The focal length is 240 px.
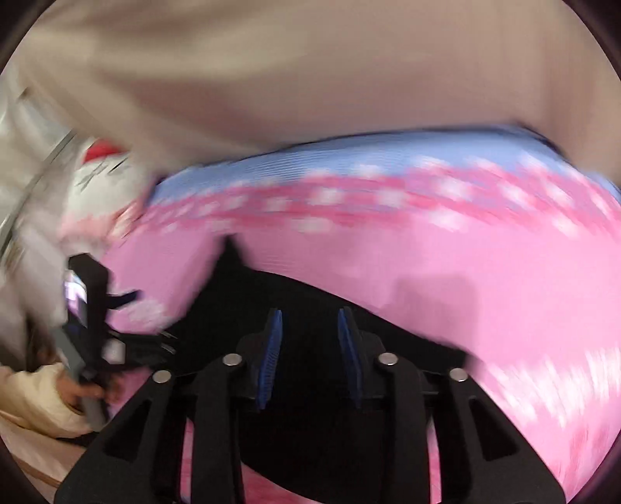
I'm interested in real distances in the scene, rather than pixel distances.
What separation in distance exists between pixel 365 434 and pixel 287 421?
79mm

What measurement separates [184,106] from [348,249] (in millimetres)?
404

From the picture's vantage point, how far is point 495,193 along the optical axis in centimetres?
23.8

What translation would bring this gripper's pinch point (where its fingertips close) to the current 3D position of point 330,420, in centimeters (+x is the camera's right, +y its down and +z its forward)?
(1.6, 12.3, 5.4)

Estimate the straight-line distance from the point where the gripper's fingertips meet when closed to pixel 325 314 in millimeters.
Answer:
127

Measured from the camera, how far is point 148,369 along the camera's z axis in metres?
0.155

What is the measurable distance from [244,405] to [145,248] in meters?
0.611

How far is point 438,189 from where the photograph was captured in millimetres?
279

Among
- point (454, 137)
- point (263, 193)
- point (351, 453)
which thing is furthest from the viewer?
point (263, 193)

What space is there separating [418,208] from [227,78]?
331 millimetres

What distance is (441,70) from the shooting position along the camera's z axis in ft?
0.593

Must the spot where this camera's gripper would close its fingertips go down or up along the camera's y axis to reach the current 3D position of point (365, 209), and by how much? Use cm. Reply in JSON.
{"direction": "up", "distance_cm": 9.5}

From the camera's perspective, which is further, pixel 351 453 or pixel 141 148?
pixel 141 148

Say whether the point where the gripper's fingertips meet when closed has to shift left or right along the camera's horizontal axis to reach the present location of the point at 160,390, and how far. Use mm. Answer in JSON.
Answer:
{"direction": "left", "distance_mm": 49}

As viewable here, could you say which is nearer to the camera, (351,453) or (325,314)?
(351,453)

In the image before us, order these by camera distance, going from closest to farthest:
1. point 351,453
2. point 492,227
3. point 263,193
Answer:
1. point 351,453
2. point 492,227
3. point 263,193

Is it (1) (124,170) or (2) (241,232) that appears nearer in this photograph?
(2) (241,232)

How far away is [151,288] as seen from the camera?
0.405 meters

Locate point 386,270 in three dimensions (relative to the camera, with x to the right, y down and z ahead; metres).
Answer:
(0.083, 0.019, 0.253)

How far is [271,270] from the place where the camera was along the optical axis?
0.315 meters

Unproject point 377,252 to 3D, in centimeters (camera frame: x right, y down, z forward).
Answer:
(7.6, 0.0, 26.9)

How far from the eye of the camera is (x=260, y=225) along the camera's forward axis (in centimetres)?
37.5

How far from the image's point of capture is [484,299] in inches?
7.68

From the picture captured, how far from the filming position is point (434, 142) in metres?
0.318

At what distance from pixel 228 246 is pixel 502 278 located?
39.2 centimetres

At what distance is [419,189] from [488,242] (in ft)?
0.393

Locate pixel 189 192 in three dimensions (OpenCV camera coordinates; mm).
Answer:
(-330, -165, 569)
